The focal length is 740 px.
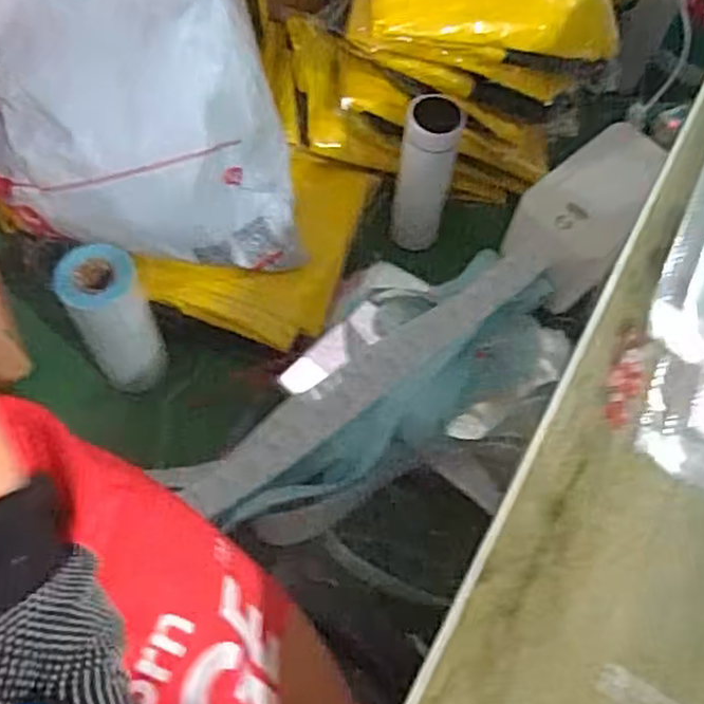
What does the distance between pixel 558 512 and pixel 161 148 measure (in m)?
0.55

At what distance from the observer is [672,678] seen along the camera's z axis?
0.35 meters

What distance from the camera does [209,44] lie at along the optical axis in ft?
2.44

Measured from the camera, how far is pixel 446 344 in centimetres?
83.8

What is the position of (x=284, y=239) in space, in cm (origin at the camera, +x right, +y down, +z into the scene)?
(-7.8, -13.6, 86.9)

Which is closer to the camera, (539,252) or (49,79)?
(49,79)

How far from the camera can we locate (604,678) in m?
0.35

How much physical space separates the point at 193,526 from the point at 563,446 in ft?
0.72

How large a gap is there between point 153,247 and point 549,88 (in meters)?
0.49

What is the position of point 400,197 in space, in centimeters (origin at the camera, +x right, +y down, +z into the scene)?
(6.2, -19.9, 92.3)

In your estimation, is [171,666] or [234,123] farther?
[234,123]

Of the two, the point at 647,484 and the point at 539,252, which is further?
the point at 539,252

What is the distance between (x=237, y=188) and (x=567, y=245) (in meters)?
0.38

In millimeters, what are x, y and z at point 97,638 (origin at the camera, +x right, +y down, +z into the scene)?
(-104, 116, 316)

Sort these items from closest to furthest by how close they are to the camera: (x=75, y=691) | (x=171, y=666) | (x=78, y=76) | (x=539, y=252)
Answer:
(x=75, y=691)
(x=171, y=666)
(x=78, y=76)
(x=539, y=252)

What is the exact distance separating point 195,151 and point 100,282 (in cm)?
16.5

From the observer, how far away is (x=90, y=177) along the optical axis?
0.76 m

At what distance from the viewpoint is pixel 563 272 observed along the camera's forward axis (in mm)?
848

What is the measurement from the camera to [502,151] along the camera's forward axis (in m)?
0.96

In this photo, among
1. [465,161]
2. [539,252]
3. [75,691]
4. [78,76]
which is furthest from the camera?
[465,161]

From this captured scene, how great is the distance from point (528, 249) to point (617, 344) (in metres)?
0.46

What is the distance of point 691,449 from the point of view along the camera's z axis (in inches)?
15.74

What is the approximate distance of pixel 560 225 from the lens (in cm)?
87.2
